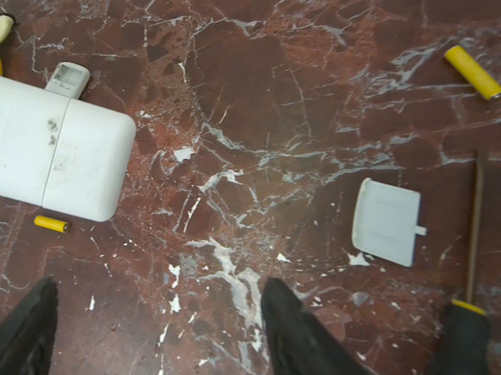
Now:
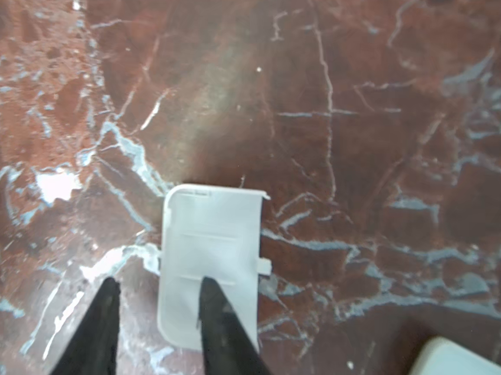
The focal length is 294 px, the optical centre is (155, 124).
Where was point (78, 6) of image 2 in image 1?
[186, 80]
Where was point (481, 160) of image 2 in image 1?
[373, 106]
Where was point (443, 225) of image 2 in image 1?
[362, 135]
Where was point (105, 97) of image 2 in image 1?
[202, 113]
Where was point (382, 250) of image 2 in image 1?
[337, 151]
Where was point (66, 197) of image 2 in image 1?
[188, 157]
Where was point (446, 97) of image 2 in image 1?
[352, 85]
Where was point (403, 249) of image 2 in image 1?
[346, 149]
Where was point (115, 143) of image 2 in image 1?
[208, 131]
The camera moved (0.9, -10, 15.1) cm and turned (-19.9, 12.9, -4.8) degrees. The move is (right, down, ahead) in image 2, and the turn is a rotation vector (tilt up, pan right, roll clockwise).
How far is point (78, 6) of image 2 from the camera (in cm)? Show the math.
Same point in image 1: (186, 80)
Lens distortion: small, but non-square pixels can throw off triangulation
Estimated depth ≈ 14.0 cm
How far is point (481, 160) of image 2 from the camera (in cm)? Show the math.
Same point in image 1: (373, 106)
Lens distortion: small
With the camera's turn undone = (373, 106) rotated by (19.9, -12.9, 4.8) degrees = (299, 22)
Parallax in x = 299 − 481 = -182 px
Pixels from centre = 299 − 155 = 144 px
Depth = (focal length × move right − pixels from centre × move ahead) / parallax = (294 × 0.9 − 144 × 15.1) / (-182) = (264.6 − 2174.4) / (-182) = -1909.8 / (-182) = 10.5 cm
